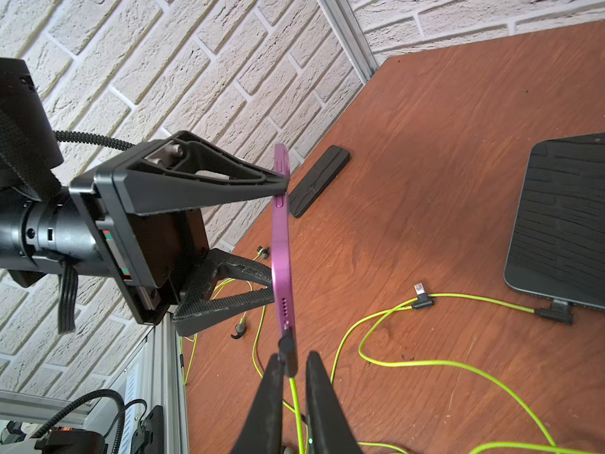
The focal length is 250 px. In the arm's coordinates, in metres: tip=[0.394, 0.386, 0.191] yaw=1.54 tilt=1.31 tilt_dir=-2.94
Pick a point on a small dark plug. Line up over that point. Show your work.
Small dark plug: at (287, 347)
Going straight down, the gripper lands at: (443, 428)
Offset right in the picture ≈ 0.004 m
Offset up in the picture ≈ 0.003 m
Picture right, in the arm's axes = (cos(yaw), sin(yaw)) = (cos(1.54), sin(1.54)) = (0.031, 1.000)
Picture up, in the arm's axes = (-sin(yaw), cos(yaw)) = (-1.000, 0.031)
Move = offset right × picture right + offset up × picture up = 0.004 × (0.031, 1.000) + 0.003 × (-1.000, 0.031) = (-0.003, 0.004) m
Target = tip + move = (0.394, 0.386) + (-0.003, 0.004) = (0.391, 0.390) m
Length of the move = √((-0.003)² + 0.004²) = 0.005 m
Lined up to begin with (within 0.02 m)? 0.005 < 0.02, so yes
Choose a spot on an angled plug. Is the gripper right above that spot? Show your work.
Angled plug: at (554, 312)
Going straight down, the gripper lands at: (443, 428)
Offset right in the picture ≈ 0.097 m
Offset up in the picture ≈ 0.054 m
Picture right, in the arm's axes = (cos(yaw), sin(yaw)) = (cos(1.54), sin(1.54)) = (0.031, 1.000)
Picture up, in the arm's axes = (-sin(yaw), cos(yaw)) = (-1.000, 0.031)
Move = offset right × picture right + offset up × picture up = 0.097 × (0.031, 1.000) + 0.054 × (-1.000, 0.031) = (-0.051, 0.099) m
Target = tip + move = (0.394, 0.386) + (-0.051, 0.099) = (0.343, 0.485) m
Length of the move = √((-0.051)² + 0.099²) = 0.111 m
Lined up (within 0.02 m)? 0.111 ≥ 0.02, so no
